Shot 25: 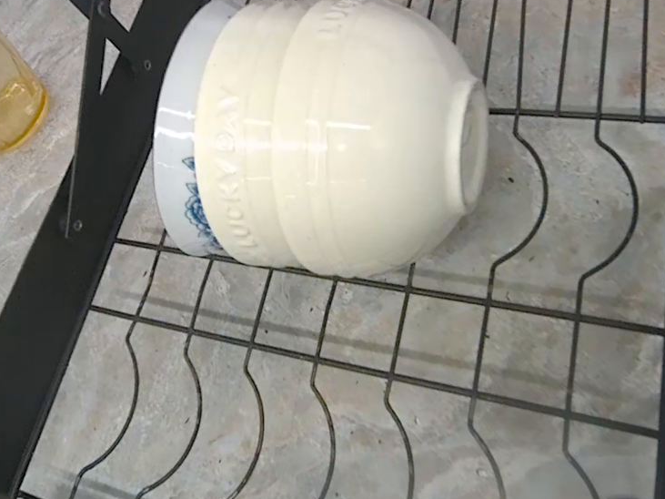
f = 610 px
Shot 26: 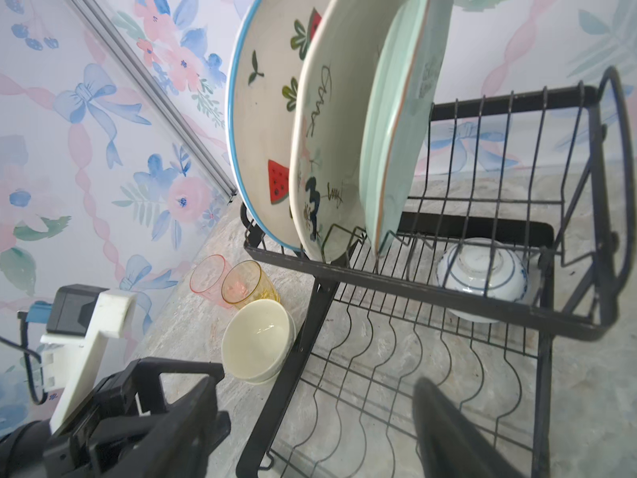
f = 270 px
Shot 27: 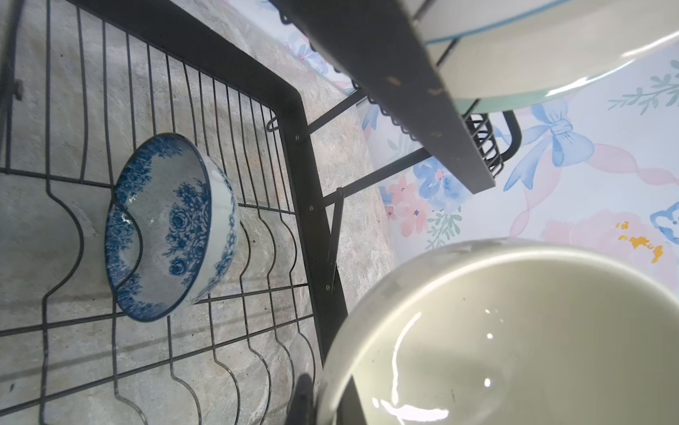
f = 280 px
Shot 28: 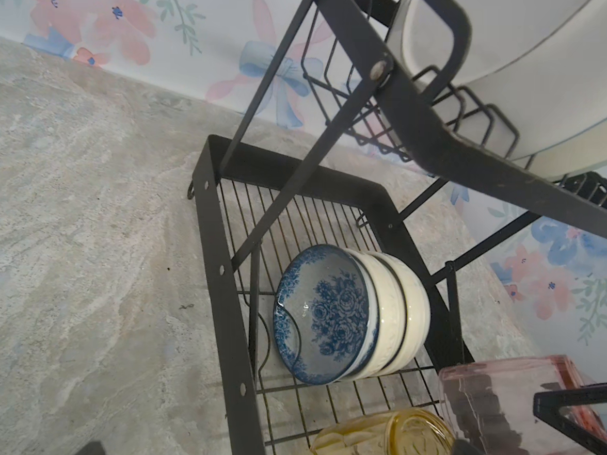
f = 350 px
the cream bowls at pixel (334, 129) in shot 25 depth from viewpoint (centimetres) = 21.6
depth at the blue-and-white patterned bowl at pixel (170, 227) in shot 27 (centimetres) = 22.5
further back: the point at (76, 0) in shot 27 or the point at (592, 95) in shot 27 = point at (592, 95) in shot 27
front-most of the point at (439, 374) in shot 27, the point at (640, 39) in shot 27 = point at (640, 39) in shot 27
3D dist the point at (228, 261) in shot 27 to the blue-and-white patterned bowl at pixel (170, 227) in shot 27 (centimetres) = 8.6
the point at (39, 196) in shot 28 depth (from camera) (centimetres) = 29.9
